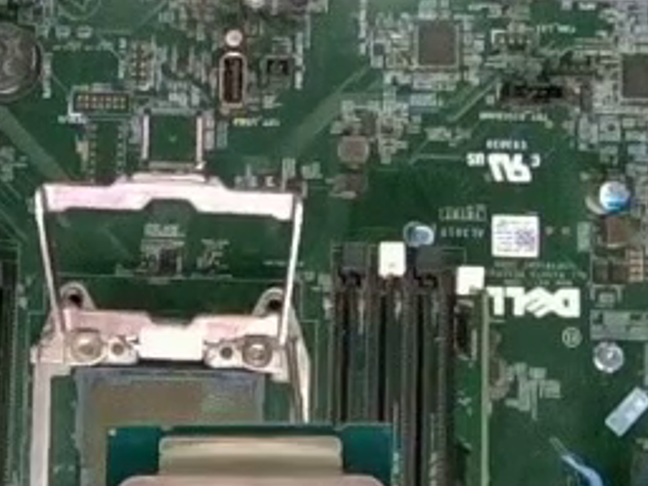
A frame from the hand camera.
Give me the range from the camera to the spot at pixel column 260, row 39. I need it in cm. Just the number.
27.9
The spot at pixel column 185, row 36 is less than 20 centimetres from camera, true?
No
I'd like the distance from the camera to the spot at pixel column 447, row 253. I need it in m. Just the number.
0.273
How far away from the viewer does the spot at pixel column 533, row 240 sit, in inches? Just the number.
11.3
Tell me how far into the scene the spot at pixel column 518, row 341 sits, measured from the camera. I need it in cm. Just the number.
28.7
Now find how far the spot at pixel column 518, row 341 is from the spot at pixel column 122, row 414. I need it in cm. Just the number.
11.1
